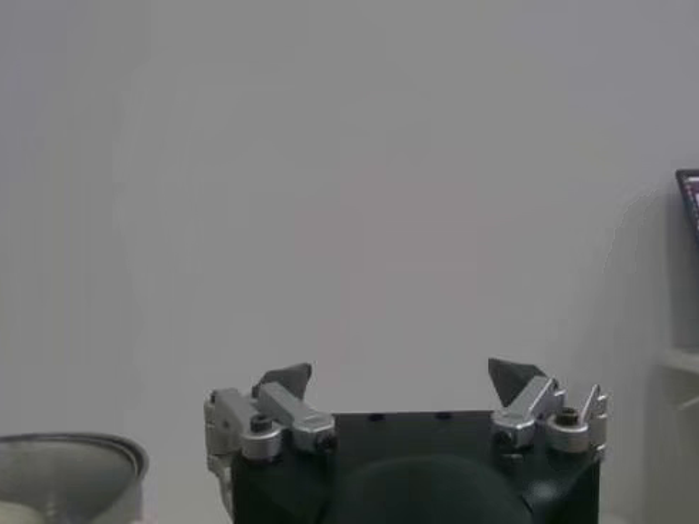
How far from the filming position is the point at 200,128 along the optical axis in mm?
602

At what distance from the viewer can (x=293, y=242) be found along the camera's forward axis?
23.72 inches

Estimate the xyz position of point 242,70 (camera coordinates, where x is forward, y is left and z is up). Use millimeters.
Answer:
(602, 132, 239)

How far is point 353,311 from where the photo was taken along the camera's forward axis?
60.3 cm

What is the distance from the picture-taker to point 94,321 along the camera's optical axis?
0.60 metres

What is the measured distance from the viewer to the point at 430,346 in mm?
603

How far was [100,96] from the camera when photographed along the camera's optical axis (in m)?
0.60

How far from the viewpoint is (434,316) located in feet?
1.98

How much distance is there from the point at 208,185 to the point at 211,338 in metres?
0.19

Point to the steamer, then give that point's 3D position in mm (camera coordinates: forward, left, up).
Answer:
(46, 463), at (393, 243, -162)

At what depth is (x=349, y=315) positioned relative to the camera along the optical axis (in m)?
0.60

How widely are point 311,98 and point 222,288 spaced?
26.3cm

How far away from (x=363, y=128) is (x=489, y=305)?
0.920 feet

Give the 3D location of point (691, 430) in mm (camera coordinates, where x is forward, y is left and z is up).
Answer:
(603, -474, -234)

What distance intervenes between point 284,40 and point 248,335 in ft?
1.23
